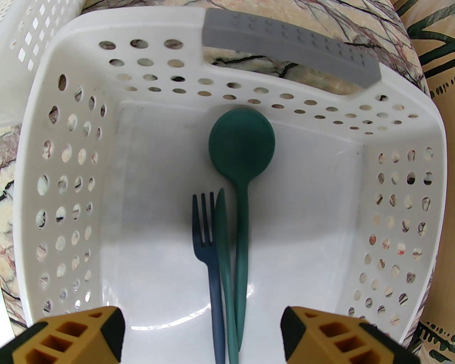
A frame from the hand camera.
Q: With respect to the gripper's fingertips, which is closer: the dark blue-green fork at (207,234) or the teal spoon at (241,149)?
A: dark blue-green fork
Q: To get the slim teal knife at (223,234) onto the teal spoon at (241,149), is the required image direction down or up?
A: up
